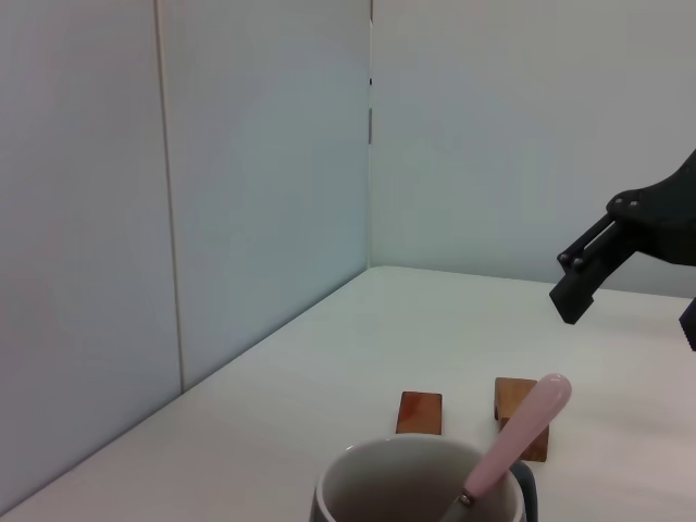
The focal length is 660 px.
1. Taking the cup @ (381, 479) as the closer one, how much farther is the surface at (319, 138) in cm? Answer in JSON.
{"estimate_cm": 42.3}
